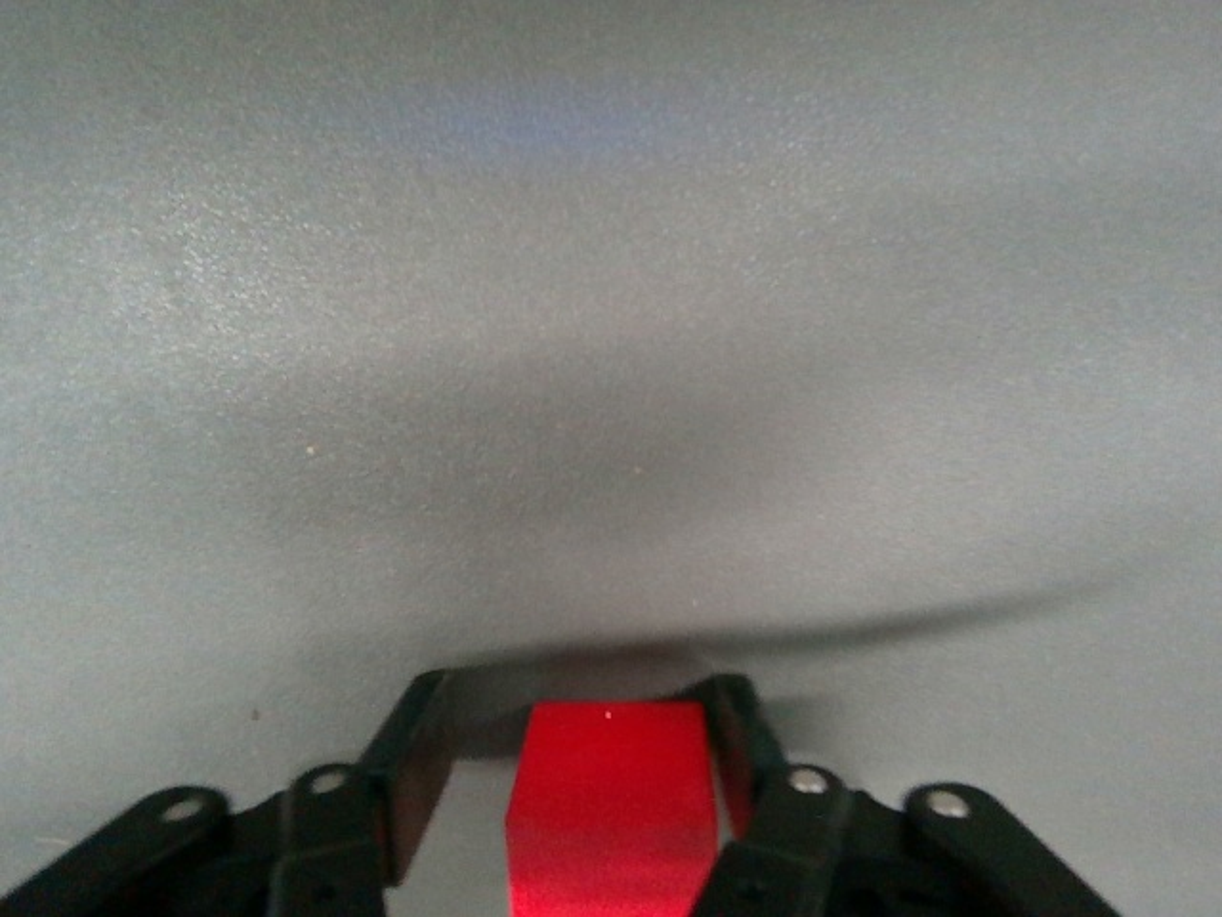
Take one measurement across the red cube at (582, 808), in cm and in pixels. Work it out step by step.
Actual span ≈ 3.5 cm
Edge pixels: (508, 808), (718, 808)
Span in the image = 718 − 508 = 210 px
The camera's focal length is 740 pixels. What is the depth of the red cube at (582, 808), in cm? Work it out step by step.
Distance from the camera = focal length × actual span / span in the image = 740 × 3.5 / 210 = 12.3 cm
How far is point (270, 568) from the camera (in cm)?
14.4
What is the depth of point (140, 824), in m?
0.102
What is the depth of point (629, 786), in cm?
12.8
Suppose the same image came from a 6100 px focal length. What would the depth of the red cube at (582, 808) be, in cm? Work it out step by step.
Distance from the camera = focal length × actual span / span in the image = 6100 × 3.5 / 210 = 101.7 cm
